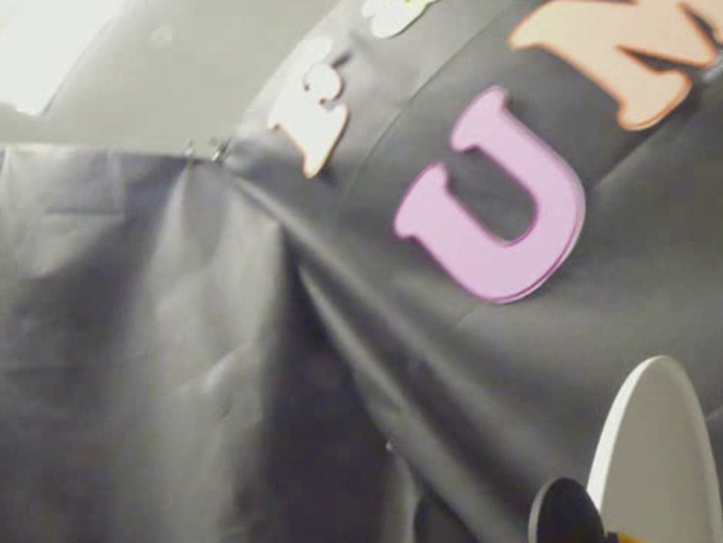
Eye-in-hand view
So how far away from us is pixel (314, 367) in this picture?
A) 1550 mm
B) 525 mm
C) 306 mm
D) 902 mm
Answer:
D) 902 mm
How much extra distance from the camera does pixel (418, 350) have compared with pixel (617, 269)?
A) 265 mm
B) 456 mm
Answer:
A) 265 mm
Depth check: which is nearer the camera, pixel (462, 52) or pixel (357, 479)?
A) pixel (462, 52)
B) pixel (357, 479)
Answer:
B) pixel (357, 479)
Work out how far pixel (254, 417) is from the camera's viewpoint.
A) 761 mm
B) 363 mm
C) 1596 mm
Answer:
A) 761 mm
